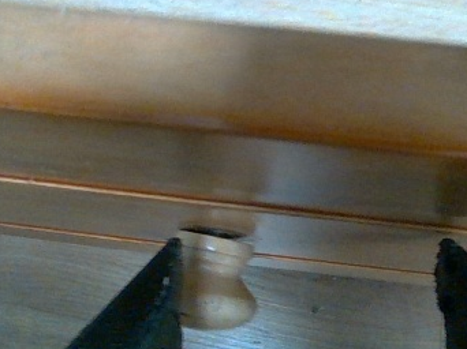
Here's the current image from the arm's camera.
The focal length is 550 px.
### Next target the pulled-out drawer located at [215, 281]: what gripper-frame move gets the fingertips there, in cm? Return JSON. Use signs: + is left and down and forward.
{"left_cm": 1.5, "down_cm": 0.0, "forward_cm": -0.7}

